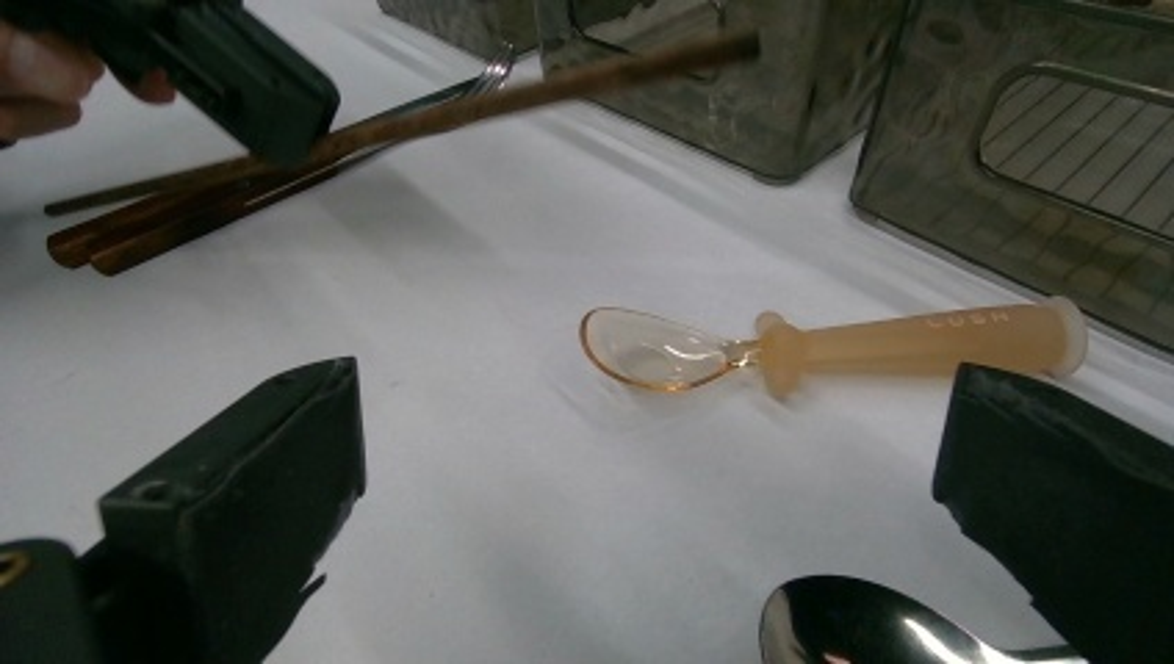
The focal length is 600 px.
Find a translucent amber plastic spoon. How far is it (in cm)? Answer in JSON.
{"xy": [649, 352], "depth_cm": 17.8}
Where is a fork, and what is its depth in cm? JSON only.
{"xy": [112, 242], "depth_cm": 23.1}
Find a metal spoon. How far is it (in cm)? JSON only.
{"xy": [837, 621], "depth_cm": 10.9}
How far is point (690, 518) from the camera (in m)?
0.142
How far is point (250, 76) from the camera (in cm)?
15.7
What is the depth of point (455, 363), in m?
0.183
